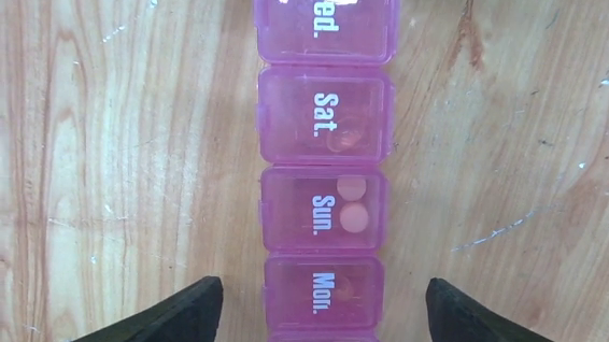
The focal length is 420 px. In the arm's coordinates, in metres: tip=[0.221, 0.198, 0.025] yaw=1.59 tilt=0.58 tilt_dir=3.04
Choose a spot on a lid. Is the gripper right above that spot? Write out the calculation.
Lid: at (334, 22)
Going straight down, the gripper lands at: (323, 288)
Gap right in the picture ≈ 0.004 m
Gap up in the picture ≈ 0.085 m
Picture right, in the arm's axes = (cos(yaw), sin(yaw)) = (cos(1.59), sin(1.59)) = (-0.019, 1.000)
Picture up, in the arm's axes = (-sin(yaw), cos(yaw)) = (-1.000, -0.019)
Move = gap right × picture right + gap up × picture up = 0.004 × (-0.019, 1.000) + 0.085 × (-1.000, -0.019) = (-0.085, 0.002) m
New position = tip + move = (0.221, 0.198) + (-0.085, 0.002) = (0.136, 0.200) m
Length of the move = √((-0.085)² + 0.002²) = 0.085 m
Lined up (within 0.02 m)? 0.085 ≥ 0.02, so no
